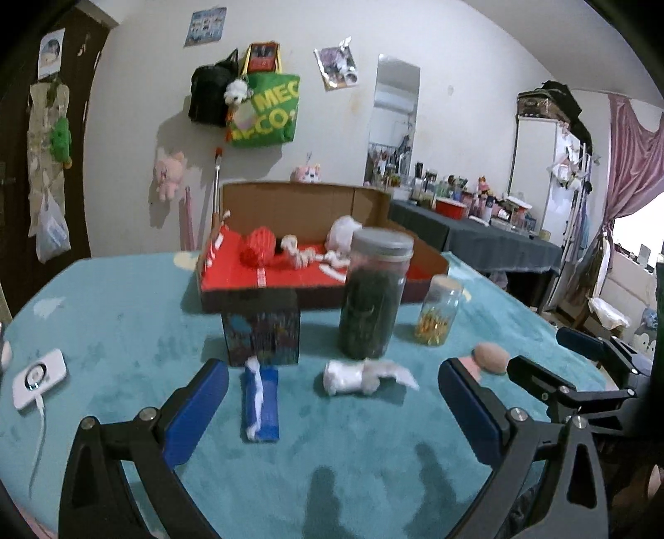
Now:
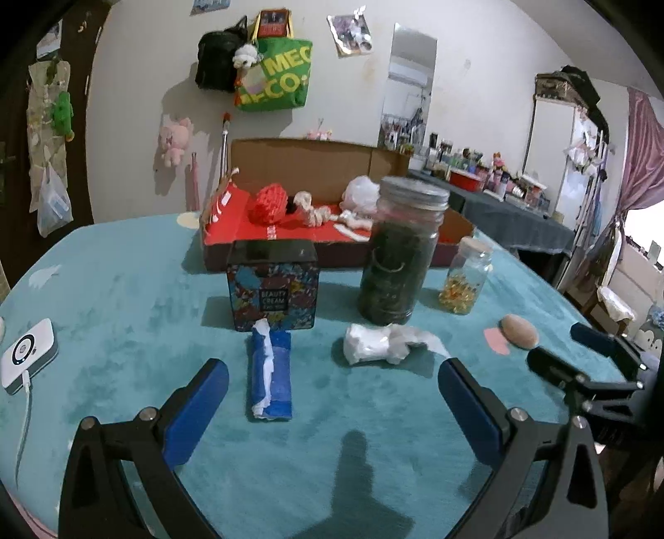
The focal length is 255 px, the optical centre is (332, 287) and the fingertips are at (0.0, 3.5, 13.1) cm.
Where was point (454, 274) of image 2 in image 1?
[426, 310]
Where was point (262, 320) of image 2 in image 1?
[253, 358]
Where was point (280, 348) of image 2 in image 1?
[269, 382]
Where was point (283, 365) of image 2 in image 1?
[272, 396]
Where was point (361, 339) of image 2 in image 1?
[337, 374]
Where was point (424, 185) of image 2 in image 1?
[392, 236]
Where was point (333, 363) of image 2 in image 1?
[314, 394]
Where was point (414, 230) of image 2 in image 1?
[383, 278]
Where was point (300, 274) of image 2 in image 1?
[283, 320]
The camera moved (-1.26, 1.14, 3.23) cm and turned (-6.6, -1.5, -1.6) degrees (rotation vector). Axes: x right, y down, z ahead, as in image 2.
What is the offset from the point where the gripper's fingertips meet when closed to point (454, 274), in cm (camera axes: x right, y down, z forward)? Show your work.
Match in image 1: (426, 310)
Lens distortion: too large to triangulate
Depth by eye: about 25.0 cm
Right of the camera: about 12.9 cm
Down from the camera: about -1.4 cm
Offset = (right, down, depth) - fingertips = (12.9, -1.4, 25.0) - (0.0, 3.5, 13.1) = (12.9, -4.9, 11.9) cm
Between the fingers? no
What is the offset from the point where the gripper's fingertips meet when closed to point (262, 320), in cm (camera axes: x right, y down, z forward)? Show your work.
Match in image 1: (253, 358)
Lens distortion: small
Without the rotation = (253, 358) rotated by (6.6, 1.5, 1.6) degrees = (261, 325)
Shift in y = 325 - 320 = 5 px, too small to triangulate
Depth by eye: about 18.8 cm
Right of the camera: about -5.3 cm
Down from the camera: about 2.5 cm
Offset = (right, down, depth) - fingertips = (-5.3, 2.5, 18.8) - (0.0, 3.5, 13.1) = (-5.3, -1.0, 5.7) cm
Between the fingers? no
